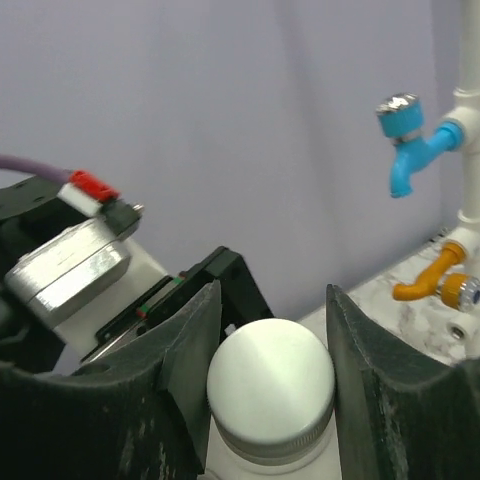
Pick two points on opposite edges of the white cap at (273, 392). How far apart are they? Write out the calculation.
Actual size: about 3.7 cm
Opposite edges: (207, 392), (333, 392)
Size in pixels = 333 - 207 = 126 px
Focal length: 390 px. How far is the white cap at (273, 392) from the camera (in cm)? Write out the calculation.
Distance from the camera = focal length * actual size / size in pixels = 390 * 3.7 / 126 = 11.5 cm
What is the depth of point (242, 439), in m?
0.106
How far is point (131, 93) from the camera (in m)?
0.538
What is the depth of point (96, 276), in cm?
15.9
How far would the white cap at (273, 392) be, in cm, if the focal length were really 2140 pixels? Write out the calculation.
Distance from the camera = focal length * actual size / size in pixels = 2140 * 3.7 / 126 = 62.8 cm
